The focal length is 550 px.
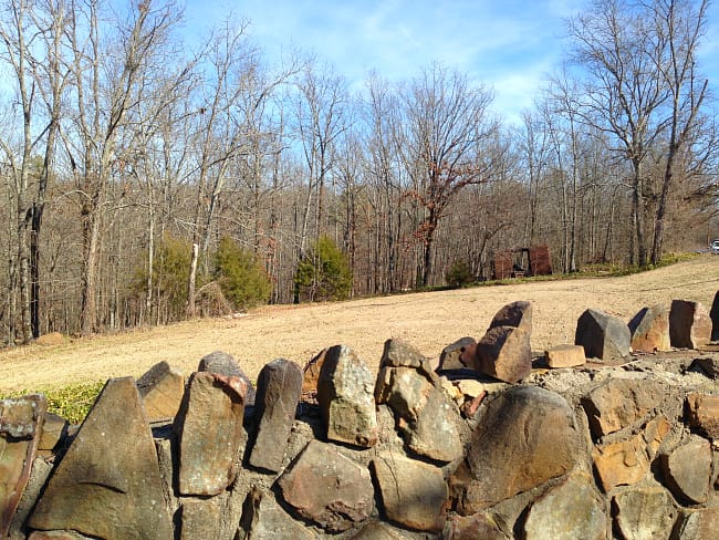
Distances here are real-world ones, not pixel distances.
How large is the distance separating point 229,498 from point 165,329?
1092 cm

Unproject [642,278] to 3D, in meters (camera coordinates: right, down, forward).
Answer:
(7.76, 0.23, 15.05)

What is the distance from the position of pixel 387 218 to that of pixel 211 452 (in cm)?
2919

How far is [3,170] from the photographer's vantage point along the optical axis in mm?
14906

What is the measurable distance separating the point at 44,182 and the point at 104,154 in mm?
2479

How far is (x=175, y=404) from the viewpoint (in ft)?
5.37

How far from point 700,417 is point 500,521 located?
794 millimetres

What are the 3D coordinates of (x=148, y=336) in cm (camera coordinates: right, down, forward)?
(-397, 126, 1033)

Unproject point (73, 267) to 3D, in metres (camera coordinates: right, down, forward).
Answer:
(-9.39, -0.09, 17.98)

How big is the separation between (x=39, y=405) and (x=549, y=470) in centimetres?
131

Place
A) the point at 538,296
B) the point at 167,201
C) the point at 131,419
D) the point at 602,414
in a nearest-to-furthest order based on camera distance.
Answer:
the point at 131,419, the point at 602,414, the point at 538,296, the point at 167,201

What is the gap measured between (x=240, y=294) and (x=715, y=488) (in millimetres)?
16101

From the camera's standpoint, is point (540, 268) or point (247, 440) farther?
point (540, 268)

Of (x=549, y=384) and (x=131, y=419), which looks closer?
(x=131, y=419)

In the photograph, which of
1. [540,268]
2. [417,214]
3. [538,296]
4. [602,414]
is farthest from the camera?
[417,214]

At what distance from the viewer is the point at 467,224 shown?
94.4 feet

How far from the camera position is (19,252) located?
1299 centimetres

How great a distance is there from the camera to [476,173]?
24922 mm

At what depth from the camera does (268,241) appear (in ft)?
51.8

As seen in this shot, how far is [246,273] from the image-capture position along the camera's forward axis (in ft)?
57.9

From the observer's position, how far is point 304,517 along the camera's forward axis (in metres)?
1.36

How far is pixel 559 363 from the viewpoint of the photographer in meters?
1.78

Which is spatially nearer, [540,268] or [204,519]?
[204,519]
